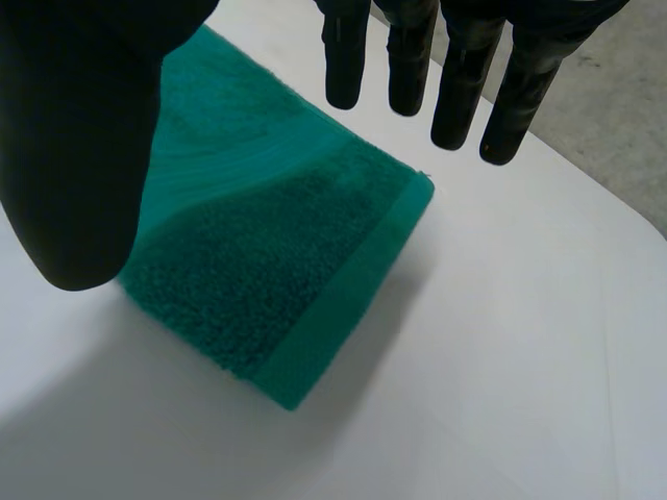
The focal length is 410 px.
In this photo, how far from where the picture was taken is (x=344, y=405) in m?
0.151

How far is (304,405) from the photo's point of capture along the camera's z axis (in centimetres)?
14.4

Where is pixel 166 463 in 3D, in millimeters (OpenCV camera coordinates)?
(-46, 61, 114)

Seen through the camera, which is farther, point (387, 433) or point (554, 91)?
point (554, 91)

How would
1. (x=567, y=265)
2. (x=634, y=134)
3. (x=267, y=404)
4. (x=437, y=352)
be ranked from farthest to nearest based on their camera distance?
(x=634, y=134), (x=567, y=265), (x=437, y=352), (x=267, y=404)

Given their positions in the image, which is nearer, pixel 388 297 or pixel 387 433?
pixel 387 433

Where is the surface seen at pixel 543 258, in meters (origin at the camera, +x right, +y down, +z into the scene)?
(0.163, 0.009, 0.312)

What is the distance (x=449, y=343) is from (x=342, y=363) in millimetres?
65

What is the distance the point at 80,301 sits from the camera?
132 millimetres

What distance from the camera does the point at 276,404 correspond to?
14.0cm

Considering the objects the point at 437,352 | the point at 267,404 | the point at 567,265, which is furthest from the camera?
the point at 567,265

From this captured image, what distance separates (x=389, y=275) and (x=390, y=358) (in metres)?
0.050

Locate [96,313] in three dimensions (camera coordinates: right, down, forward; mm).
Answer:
(-75, 21, 132)

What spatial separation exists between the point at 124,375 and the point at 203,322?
32mm

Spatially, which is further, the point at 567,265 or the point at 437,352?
the point at 567,265

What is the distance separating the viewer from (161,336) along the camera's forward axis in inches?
5.39

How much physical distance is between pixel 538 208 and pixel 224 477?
1.180ft

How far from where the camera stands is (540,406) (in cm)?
20.1

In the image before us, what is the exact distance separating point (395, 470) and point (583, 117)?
58.3cm

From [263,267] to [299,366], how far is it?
0.152 ft

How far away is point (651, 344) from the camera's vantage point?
310mm

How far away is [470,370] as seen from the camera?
195 millimetres

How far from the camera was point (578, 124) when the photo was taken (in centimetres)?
56.2
